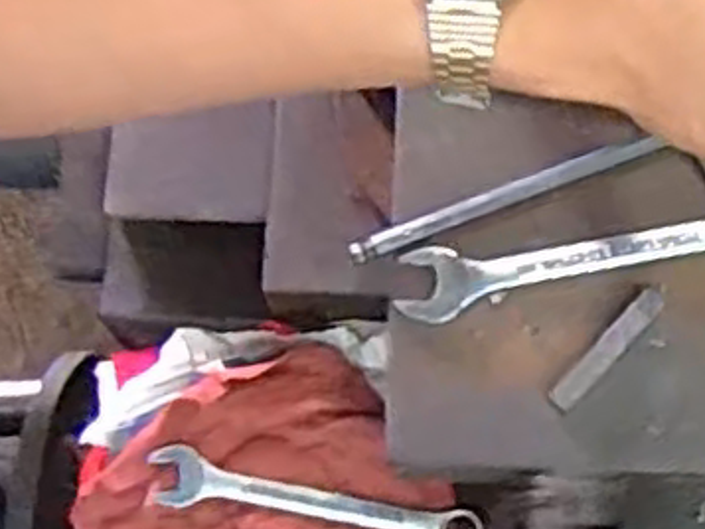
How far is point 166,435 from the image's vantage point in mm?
581

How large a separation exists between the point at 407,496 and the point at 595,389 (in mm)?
154

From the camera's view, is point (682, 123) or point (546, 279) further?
point (546, 279)

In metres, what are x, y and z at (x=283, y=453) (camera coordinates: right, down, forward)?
(-0.033, 0.091, 0.585)

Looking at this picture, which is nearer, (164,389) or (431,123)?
(431,123)

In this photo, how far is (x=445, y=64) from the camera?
35.6 centimetres

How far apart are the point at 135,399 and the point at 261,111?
0.509 ft

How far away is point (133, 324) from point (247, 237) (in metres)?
0.076

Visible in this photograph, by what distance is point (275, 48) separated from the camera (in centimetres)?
35.7

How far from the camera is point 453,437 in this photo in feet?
1.496

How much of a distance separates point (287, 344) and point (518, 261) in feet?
0.556

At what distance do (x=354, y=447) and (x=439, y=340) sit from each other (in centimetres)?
12.8

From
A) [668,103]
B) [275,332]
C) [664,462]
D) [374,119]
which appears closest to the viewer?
[668,103]

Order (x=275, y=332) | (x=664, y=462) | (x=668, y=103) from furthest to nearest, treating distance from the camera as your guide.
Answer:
(x=275, y=332) > (x=664, y=462) > (x=668, y=103)

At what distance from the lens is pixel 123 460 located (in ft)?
1.910

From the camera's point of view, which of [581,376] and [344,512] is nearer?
[581,376]

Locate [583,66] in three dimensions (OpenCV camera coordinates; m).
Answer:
(0.068, -0.058, 0.347)

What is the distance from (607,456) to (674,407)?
0.103ft

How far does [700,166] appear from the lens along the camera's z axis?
472mm

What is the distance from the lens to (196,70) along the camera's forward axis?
1.181ft

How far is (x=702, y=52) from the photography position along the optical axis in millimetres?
330

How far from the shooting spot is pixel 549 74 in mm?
350

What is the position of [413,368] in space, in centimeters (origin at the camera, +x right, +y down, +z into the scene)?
(2.4, 4.0, 46.9)
